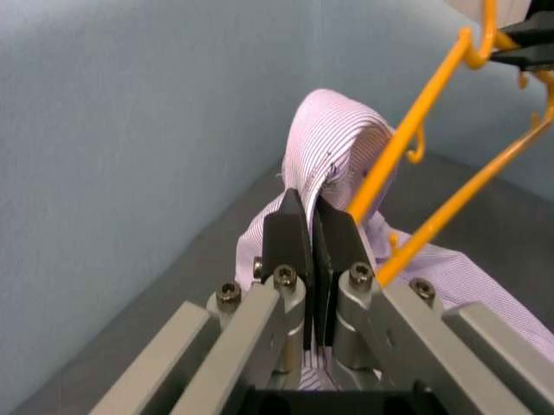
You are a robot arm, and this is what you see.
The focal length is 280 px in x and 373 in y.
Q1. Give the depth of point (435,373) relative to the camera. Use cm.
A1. 5.9

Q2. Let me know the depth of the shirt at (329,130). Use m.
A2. 0.128

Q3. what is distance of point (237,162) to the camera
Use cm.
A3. 62.1

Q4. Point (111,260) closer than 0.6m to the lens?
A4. yes

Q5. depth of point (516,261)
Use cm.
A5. 42.6

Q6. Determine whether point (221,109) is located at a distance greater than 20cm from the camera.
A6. yes

